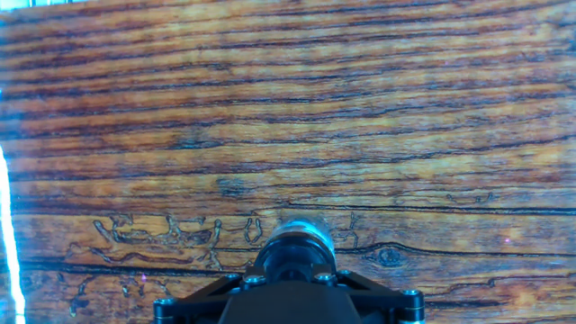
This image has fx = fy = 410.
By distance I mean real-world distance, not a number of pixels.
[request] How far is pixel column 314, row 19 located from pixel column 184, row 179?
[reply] Close to 21.0 cm.
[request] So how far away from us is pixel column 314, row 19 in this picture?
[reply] The depth is 40.5 cm.
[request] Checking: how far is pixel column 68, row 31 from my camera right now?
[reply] Roughly 42.5 cm from the viewpoint.
